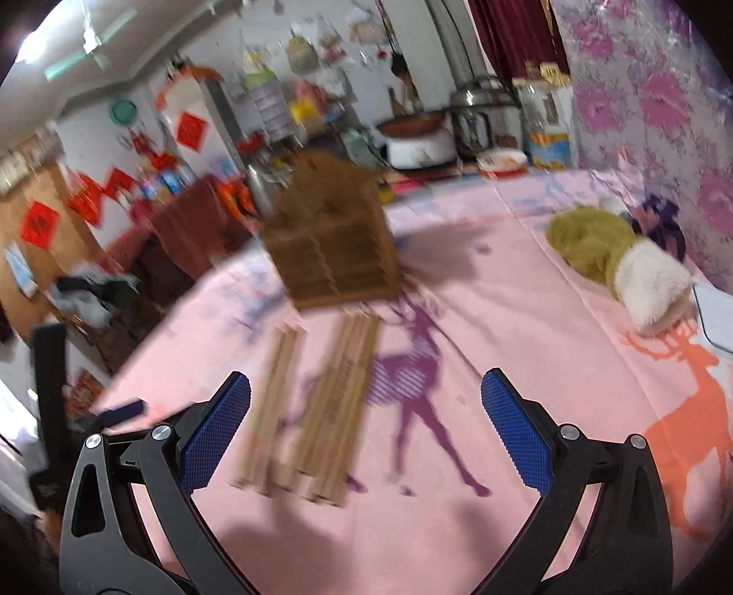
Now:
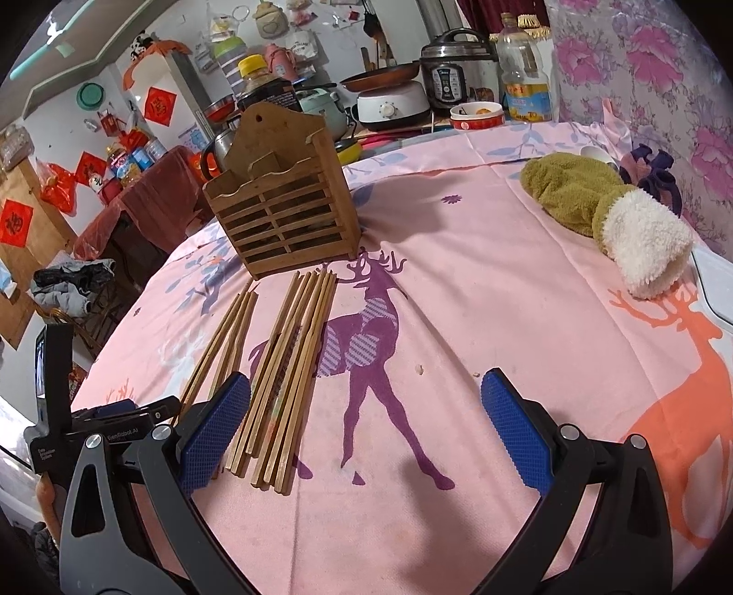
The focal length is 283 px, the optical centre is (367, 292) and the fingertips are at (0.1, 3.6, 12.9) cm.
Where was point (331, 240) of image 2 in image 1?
[376, 285]
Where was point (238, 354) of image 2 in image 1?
[291, 384]
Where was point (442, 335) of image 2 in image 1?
[478, 371]
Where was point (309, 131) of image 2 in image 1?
[359, 183]
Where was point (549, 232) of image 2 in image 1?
[569, 280]
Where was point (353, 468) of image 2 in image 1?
[402, 482]
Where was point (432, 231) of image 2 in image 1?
[466, 279]
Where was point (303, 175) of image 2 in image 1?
[354, 223]
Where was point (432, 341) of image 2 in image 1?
[471, 376]
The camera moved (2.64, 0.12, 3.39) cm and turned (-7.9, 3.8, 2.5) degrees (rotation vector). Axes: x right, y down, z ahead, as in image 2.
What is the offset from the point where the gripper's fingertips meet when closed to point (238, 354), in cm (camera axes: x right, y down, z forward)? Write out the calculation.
In image 1: (291, 384)
Lens distortion: too large to triangulate
Estimated depth: about 24.2 cm
Right of the camera: about -12.1 cm
Down from the camera: about 5.8 cm
From the fingertips = (right, down, depth) - fingertips = (-12.1, 5.8, 24.2) - (0.1, 3.6, 12.9) = (-12.2, 2.2, 11.3) cm
Between the fingers? no
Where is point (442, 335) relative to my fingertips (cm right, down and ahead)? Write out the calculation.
In image 1: (478, 371)
Lens distortion: too large to triangulate
Estimated depth: about 18.9 cm
Right of the camera: about 5.2 cm
Down from the camera: about 2.9 cm
From the fingertips = (right, down, depth) - fingertips = (5.2, 2.9, 18.9) - (0.1, 3.6, 12.9) = (5.1, -0.7, 6.0) cm
Between the fingers? no
